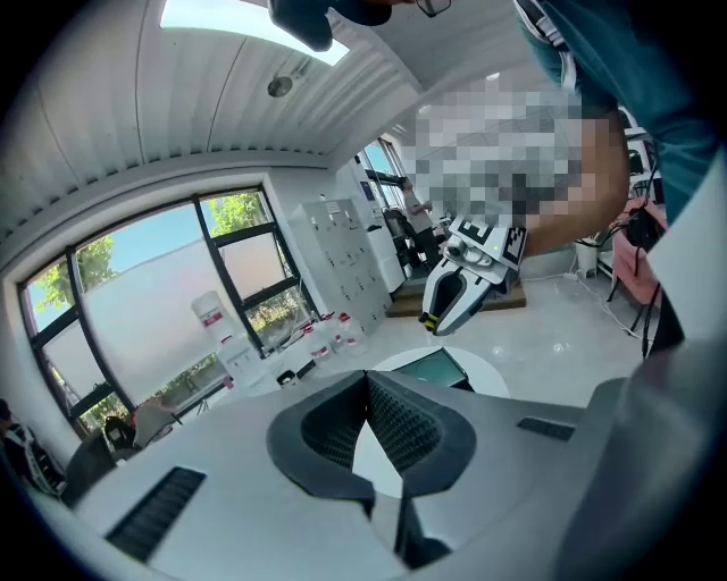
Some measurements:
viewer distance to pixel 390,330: 2.65 meters
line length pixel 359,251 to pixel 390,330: 1.40 meters
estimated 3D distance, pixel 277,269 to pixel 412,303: 2.38 meters
